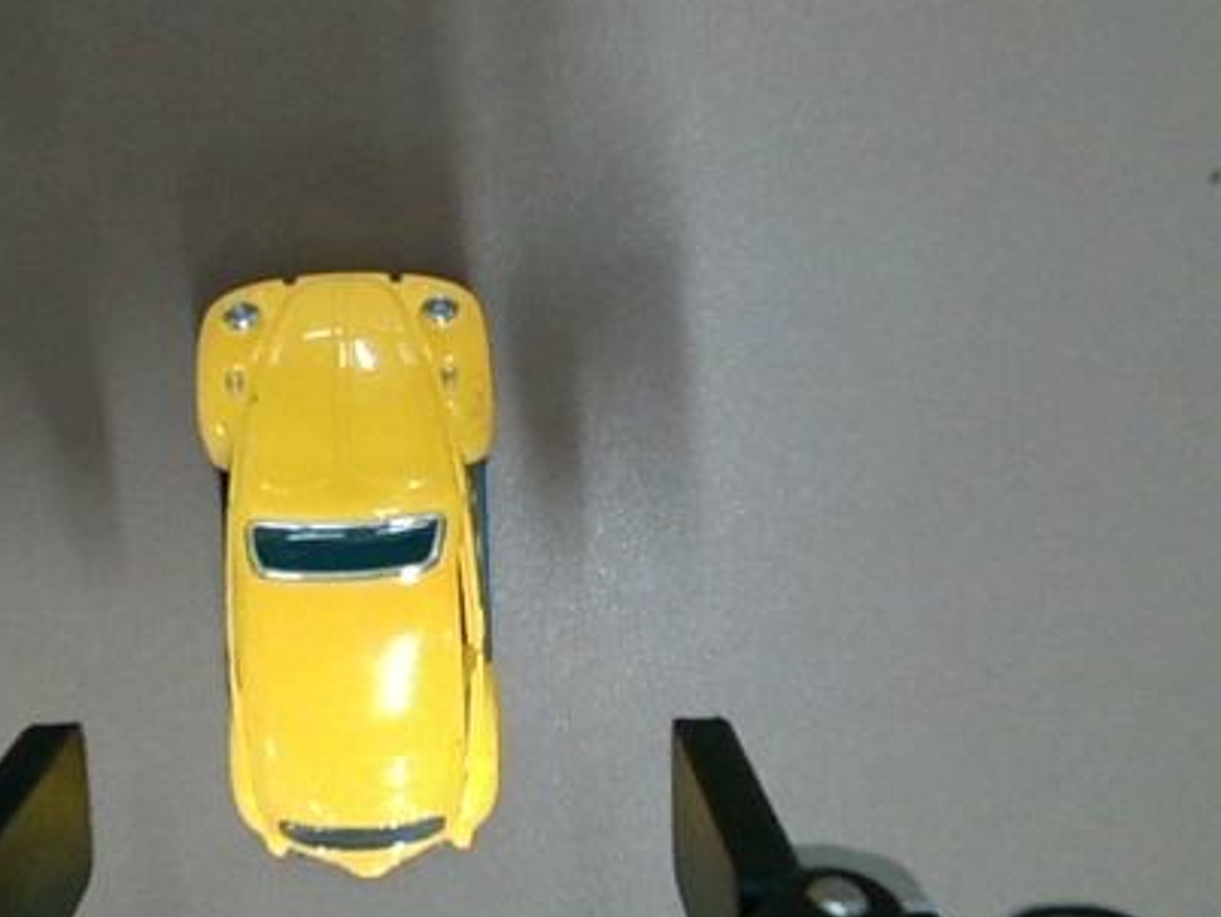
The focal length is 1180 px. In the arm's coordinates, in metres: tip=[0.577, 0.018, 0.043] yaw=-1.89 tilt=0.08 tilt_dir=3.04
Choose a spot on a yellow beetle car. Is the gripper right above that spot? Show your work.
Yellow beetle car: at (341, 381)
Spot straight below the gripper: (385, 698)
Error right in the image ≈ -0.005 m
Error up in the image ≈ 0.048 m
Image right, in the arm's axes = (cos(yaw), sin(yaw)) = (cos(-1.89), sin(-1.89)) = (-0.314, -0.949)
Image up, in the arm's axes = (-sin(yaw), cos(yaw)) = (0.949, -0.314)
Move = error right × image right + error up × image up = -0.005 × (-0.314, -0.949) + 0.048 × (0.949, -0.314) = (0.047, -0.010) m
Goal = tip + move = (0.577, 0.018) + (0.047, -0.010) = (0.624, 0.008) m
Distance to move = √(0.047² + (-0.010)²) = 0.048 m
Lined up (within 0.02 m)? 0.048 ≥ 0.02, so no
